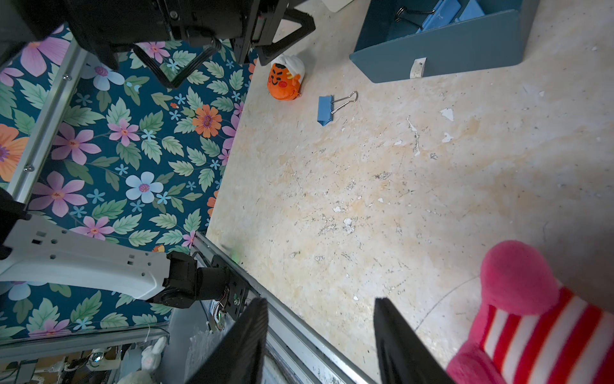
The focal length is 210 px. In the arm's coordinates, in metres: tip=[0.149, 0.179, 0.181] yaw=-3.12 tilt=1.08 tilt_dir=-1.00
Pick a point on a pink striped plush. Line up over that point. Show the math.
Pink striped plush: pixel (531, 316)
Going straight down, the gripper lands at: (442, 295)
Gap right in the picture ≈ 0.065 m
Gap up in the picture ≈ -0.006 m
Picture right, in the arm's axes = (cos(yaw), sin(yaw)) = (cos(-3.12), sin(-3.12)) = (-1.000, -0.022)
Picture up, in the arm's axes = (-sin(yaw), cos(yaw)) = (0.022, -1.000)
Move = gap right × picture right + gap up × picture up = 0.065 × (-1.000, -0.022) + (-0.006) × (0.022, -1.000) = (-0.065, 0.005) m
Target = tip + move = (0.149, 0.179) + (-0.065, 0.005) = (0.084, 0.184) m
Length of the move = √((-0.065)² + 0.005²) = 0.065 m
Lined up already (within 0.02 m)? 0.065 ≥ 0.02, so no
